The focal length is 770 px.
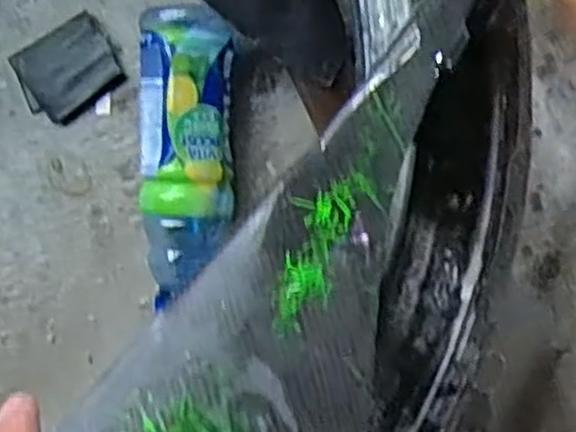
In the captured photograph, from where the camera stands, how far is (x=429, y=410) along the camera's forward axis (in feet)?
0.998

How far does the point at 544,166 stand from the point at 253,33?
0.722ft

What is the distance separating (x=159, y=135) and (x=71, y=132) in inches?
4.06

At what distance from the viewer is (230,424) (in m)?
0.228

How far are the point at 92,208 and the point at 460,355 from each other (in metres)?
0.348

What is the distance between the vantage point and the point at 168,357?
0.230 metres

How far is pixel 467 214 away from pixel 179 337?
0.420 feet

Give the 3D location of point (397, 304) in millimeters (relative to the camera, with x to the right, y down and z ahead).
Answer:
(42, 34, 298)

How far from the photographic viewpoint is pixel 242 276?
23.4cm

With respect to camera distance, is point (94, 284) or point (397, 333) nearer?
point (397, 333)

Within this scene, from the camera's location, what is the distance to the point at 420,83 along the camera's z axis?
0.804 ft

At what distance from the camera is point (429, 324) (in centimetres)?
29.8

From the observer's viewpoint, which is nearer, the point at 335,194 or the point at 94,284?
the point at 335,194

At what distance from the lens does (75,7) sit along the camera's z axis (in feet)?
1.855

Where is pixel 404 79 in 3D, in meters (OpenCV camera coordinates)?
(0.037, -0.043, 0.246)

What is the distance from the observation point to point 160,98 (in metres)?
0.503

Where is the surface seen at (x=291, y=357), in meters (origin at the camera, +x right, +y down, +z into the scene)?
(0.001, 0.043, 0.233)

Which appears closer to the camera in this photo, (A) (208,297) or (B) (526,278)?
(A) (208,297)

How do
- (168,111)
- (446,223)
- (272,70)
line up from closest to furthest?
1. (446,223)
2. (168,111)
3. (272,70)

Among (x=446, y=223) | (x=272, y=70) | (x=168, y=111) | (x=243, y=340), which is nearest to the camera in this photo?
(x=243, y=340)

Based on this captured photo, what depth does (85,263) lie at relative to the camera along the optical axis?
571mm

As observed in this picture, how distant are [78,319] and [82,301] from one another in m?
0.014

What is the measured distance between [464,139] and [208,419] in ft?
0.480
